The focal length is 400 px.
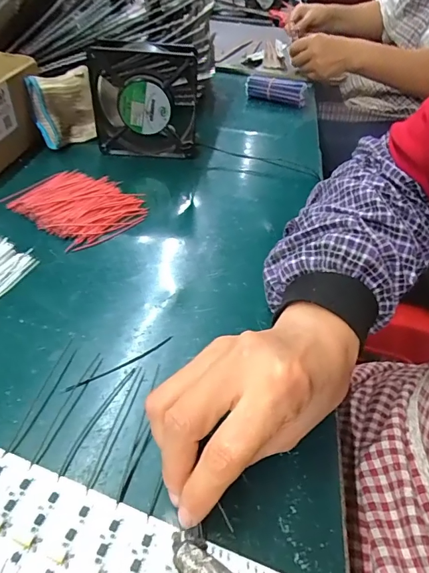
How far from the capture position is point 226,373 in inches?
7.70

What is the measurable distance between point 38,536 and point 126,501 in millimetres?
43

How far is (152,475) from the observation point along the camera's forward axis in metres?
0.223

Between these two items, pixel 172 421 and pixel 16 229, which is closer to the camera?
pixel 172 421

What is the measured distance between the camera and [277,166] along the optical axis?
504 millimetres

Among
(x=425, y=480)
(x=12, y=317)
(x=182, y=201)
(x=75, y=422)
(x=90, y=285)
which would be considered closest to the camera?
(x=75, y=422)

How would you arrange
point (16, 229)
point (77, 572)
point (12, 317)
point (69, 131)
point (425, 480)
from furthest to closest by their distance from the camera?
point (69, 131) → point (16, 229) → point (12, 317) → point (425, 480) → point (77, 572)

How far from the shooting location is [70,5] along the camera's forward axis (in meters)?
0.455

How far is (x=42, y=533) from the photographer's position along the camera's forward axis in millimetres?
198

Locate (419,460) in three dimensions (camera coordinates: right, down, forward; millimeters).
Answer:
(146, 124, 286)

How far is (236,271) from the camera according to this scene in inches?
14.07

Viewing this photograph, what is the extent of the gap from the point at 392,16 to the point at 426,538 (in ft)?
3.677

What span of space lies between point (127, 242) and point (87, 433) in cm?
18.8

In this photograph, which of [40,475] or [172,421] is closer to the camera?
[172,421]

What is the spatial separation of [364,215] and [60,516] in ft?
0.901

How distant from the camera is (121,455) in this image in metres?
0.230

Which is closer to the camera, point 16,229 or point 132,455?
point 132,455

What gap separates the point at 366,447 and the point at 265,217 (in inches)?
9.35

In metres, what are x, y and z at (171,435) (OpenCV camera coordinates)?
(-0.021, 0.071, 0.192)

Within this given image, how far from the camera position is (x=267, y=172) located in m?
0.500

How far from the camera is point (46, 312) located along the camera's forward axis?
0.311m

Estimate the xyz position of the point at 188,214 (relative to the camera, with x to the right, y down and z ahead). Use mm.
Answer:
(-28, -76, 426)

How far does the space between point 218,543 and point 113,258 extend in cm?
24.0
